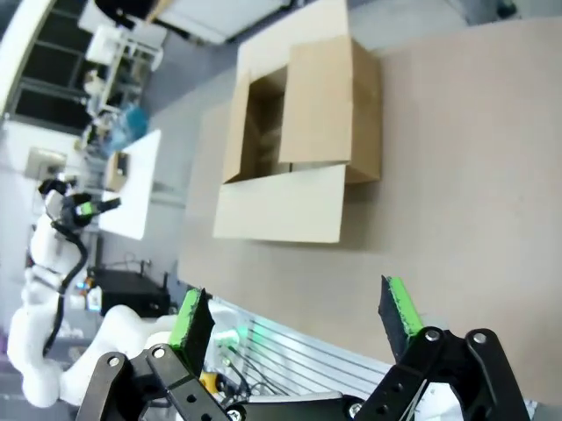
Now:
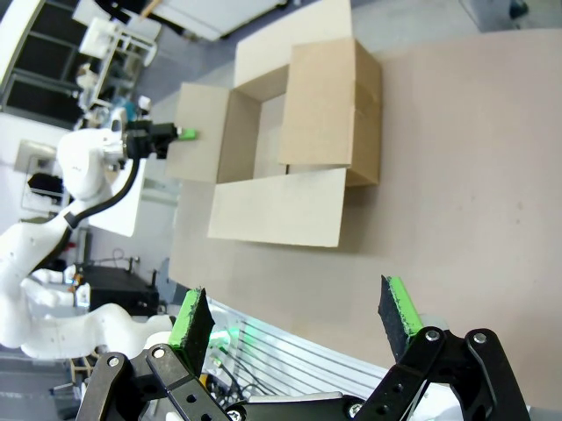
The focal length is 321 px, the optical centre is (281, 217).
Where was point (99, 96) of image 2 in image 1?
[107, 102]
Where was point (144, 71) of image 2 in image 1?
[151, 76]
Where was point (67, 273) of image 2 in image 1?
[78, 277]
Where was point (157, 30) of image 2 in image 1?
[163, 35]
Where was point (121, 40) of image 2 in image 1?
[128, 46]
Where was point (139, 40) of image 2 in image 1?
[145, 46]
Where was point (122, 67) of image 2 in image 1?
[129, 72]
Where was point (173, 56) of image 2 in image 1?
[179, 61]
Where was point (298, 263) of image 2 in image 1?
[303, 261]
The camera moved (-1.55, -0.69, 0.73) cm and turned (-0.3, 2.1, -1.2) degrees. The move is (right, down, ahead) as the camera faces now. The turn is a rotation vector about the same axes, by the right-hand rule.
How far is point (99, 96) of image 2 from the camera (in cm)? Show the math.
In image 1: (107, 102)
Lens distortion: too large to triangulate
Depth: about 429.9 cm
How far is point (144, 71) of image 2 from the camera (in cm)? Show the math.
In image 1: (151, 76)
Lens distortion: too large to triangulate
Depth: about 449.0 cm
